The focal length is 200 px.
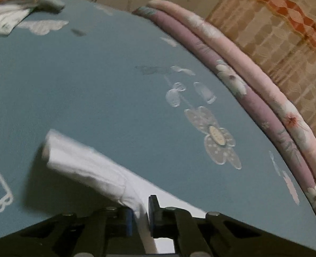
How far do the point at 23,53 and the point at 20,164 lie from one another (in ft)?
0.660

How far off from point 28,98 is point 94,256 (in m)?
0.211

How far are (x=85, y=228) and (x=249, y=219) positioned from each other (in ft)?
1.063

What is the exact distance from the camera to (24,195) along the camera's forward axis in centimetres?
13.1

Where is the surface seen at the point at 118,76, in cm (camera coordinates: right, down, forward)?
(-7.0, -9.7, 34.8)

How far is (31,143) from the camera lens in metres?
0.167

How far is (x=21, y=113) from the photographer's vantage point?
7.07 inches

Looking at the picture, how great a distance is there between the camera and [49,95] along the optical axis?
0.723ft

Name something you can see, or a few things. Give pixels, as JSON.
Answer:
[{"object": "sleeve cuff", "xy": [90, 165]}]

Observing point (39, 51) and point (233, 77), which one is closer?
point (39, 51)

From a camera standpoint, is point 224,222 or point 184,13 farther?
point 184,13

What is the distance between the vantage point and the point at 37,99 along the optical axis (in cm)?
20.5

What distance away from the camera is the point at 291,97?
6.120 feet

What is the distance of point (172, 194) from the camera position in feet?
0.759

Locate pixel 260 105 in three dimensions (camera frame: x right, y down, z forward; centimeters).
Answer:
(48.5, -12.0, 84.4)

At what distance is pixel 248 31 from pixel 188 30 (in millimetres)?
1491

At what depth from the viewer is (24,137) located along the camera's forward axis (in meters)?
0.165

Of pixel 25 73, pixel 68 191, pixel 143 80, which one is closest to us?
pixel 68 191
